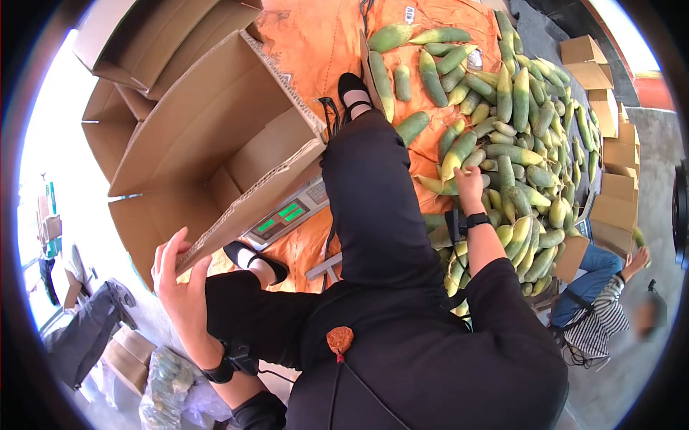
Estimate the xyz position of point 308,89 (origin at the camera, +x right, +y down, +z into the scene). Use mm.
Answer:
(-141, -384, 588)

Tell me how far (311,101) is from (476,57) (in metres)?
0.687

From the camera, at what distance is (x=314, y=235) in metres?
0.679

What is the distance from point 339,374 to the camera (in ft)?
0.639

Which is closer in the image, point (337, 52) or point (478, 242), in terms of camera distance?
point (478, 242)

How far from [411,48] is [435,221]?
599mm

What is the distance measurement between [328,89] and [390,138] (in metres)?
0.458

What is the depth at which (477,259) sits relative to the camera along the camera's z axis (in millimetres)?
364

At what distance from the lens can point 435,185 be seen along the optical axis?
2.061 feet

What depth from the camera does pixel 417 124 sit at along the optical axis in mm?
595

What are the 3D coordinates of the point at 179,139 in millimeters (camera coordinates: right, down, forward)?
(-302, -131, 275)

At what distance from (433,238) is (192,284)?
626 millimetres

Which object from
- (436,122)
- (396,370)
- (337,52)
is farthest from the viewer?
(436,122)

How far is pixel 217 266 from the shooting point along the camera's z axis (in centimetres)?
69.1

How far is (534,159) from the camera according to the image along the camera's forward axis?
0.544 m

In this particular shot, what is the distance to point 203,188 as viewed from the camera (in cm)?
51.5

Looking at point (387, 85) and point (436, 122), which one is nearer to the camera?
point (387, 85)

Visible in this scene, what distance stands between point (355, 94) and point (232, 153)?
0.362m

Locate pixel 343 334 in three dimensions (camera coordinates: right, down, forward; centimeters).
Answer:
(-1.6, 15.5, 25.6)

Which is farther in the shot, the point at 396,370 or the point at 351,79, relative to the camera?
the point at 351,79

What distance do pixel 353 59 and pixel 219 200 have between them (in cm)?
57.9

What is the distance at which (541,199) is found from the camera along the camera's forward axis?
577 mm

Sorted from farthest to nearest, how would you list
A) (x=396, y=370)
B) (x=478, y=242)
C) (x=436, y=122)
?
(x=436, y=122) > (x=478, y=242) > (x=396, y=370)
